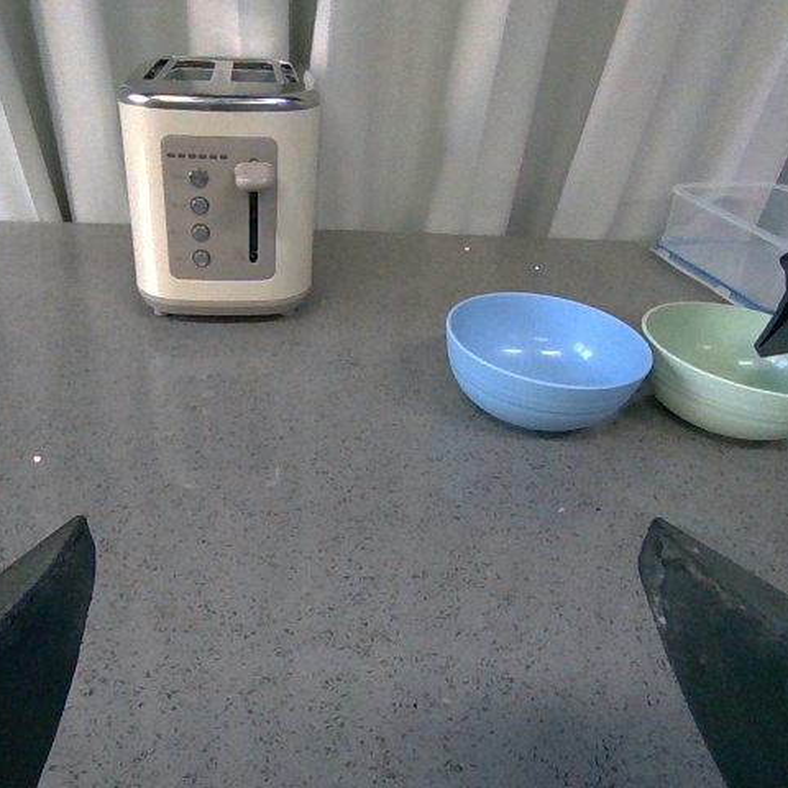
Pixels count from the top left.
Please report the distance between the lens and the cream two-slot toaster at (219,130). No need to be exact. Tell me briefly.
I'd say 46 centimeters.
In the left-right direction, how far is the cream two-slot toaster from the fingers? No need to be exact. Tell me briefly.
Best guess: 7 centimeters left.
